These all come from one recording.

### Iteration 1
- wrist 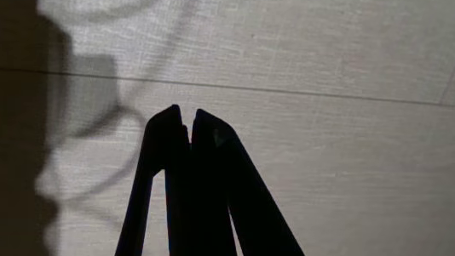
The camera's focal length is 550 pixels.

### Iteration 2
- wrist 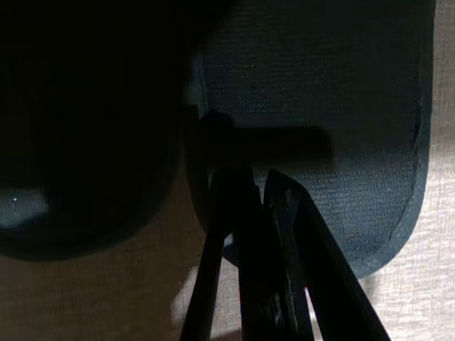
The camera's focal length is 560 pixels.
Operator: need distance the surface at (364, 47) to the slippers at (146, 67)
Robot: 2.6 in
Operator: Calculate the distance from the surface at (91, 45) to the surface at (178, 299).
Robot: 3.8 in
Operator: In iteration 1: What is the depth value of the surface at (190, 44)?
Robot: 15.0 in
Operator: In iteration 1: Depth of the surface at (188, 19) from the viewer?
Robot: 14.7 in
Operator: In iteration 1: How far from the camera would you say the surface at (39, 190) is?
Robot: 15.3 in
